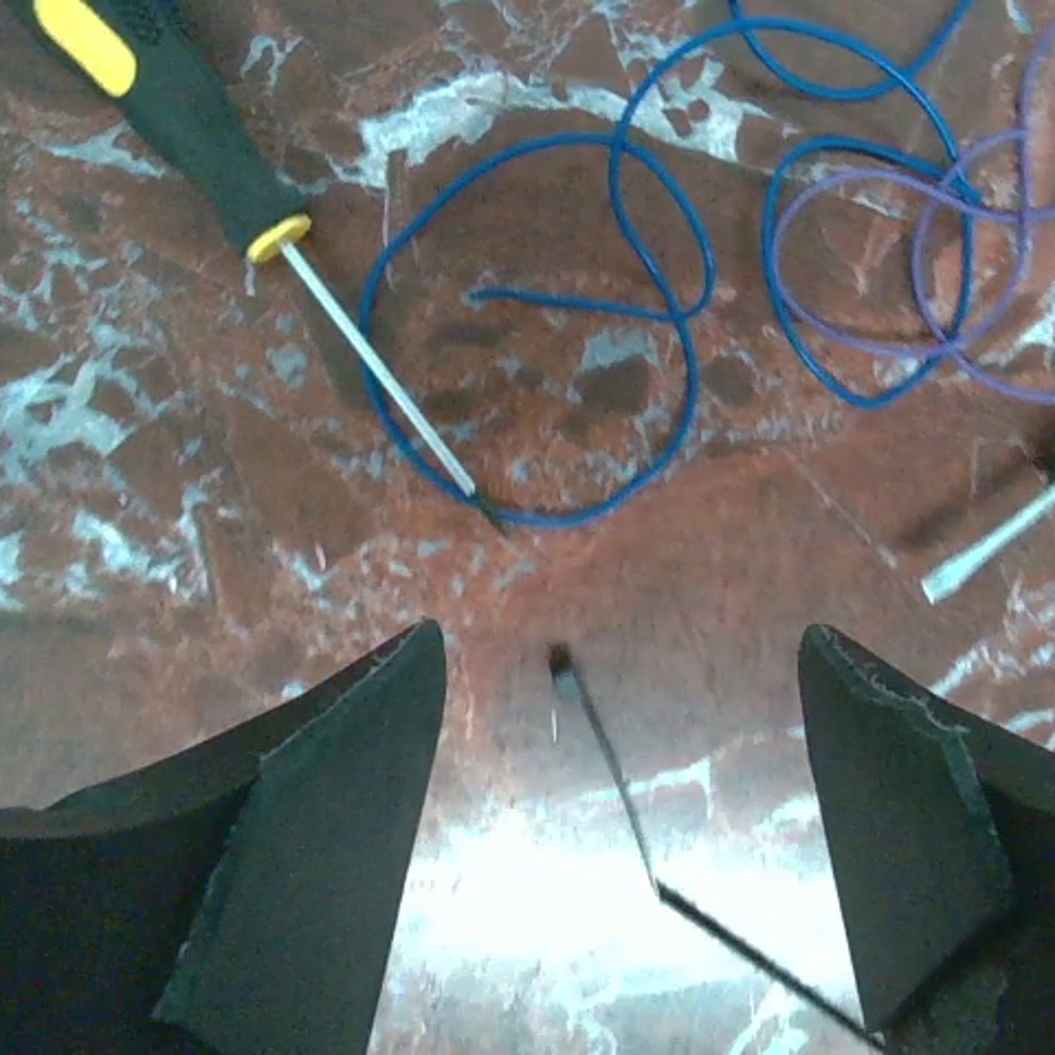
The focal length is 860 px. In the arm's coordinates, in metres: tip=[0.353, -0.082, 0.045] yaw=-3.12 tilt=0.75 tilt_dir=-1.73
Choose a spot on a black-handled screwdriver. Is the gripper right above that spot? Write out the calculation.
Black-handled screwdriver: at (130, 45)
Going straight down, the gripper lands at: (560, 576)
Error right in the picture ≈ -0.078 m
Error up in the picture ≈ 0.104 m
Picture right, in the arm's axes = (cos(yaw), sin(yaw)) = (cos(-3.12), sin(-3.12)) = (-1.000, -0.022)
Picture up, in the arm's axes = (-sin(yaw), cos(yaw)) = (0.022, -1.000)
Move = error right * picture right + error up * picture up = -0.078 * (-1.000, -0.022) + 0.104 * (0.022, -1.000) = (0.080, -0.102) m
New position = tip + move = (0.353, -0.082) + (0.080, -0.102) = (0.433, -0.184) m
Length of the move = sqrt(0.080^2 + (-0.102)^2) = 0.130 m
Lined up (within 0.02 m)? 0.130 >= 0.02, so no
